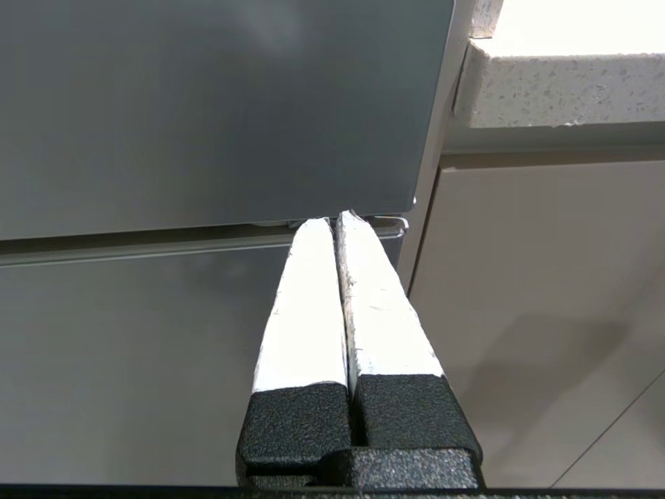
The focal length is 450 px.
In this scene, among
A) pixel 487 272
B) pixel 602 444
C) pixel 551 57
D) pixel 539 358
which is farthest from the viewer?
pixel 602 444

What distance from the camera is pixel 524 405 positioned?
1.796ft

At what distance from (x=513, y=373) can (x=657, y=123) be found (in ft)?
0.923

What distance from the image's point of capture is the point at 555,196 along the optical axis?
1.103ft

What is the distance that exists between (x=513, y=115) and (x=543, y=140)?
5.9 centimetres

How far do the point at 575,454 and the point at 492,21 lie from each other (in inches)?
25.27

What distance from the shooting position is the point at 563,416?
0.580 metres

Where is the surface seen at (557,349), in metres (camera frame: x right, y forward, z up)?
(0.227, 0.476, -0.102)

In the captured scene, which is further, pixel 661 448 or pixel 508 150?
pixel 661 448

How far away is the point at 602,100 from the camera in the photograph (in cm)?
26.9

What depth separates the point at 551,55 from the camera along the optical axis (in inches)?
9.71

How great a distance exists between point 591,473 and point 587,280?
48.5 centimetres

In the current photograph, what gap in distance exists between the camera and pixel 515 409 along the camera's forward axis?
0.553m

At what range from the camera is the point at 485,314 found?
41.7 centimetres

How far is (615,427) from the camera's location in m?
0.620

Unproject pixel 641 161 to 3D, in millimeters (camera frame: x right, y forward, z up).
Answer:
(211, 327, 60)

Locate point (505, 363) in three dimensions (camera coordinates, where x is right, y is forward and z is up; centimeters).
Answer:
(17.7, 47.7, -11.8)

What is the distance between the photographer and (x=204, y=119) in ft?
0.610

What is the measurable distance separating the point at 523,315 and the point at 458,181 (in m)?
0.179

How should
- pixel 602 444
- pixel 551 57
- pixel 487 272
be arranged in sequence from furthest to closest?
pixel 602 444, pixel 487 272, pixel 551 57

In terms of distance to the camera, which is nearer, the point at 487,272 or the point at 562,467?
the point at 487,272

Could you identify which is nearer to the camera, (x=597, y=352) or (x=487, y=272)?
(x=487, y=272)

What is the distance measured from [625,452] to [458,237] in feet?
1.829
